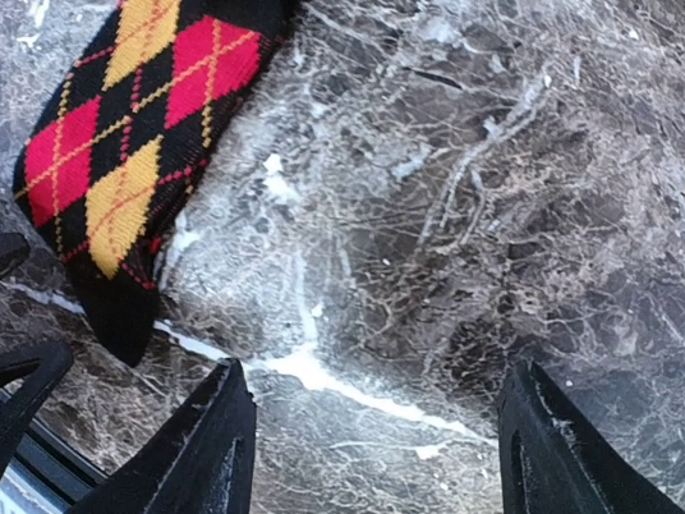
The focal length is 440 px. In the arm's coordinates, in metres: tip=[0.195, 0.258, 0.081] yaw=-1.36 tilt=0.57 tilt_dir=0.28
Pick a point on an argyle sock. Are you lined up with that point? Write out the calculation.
Argyle sock: at (113, 160)
Where the gripper would land: (387, 310)
Error right in the picture ≈ -0.101 m
Error up in the picture ≈ 0.054 m
Picture right, in the arm's axes = (cos(yaw), sin(yaw)) = (cos(-1.36), sin(-1.36)) = (0.209, -0.978)
Picture up, in the arm's axes = (-sin(yaw), cos(yaw)) = (0.978, 0.209)
Move = error right × picture right + error up × picture up = -0.101 × (0.209, -0.978) + 0.054 × (0.978, 0.209) = (0.032, 0.110) m
Goal = tip + move = (0.195, 0.258) + (0.032, 0.110) = (0.227, 0.368) m
Length of the move = √(0.032² + 0.110²) = 0.115 m
Lined up (within 0.02 m)? 0.115 ≥ 0.02, so no
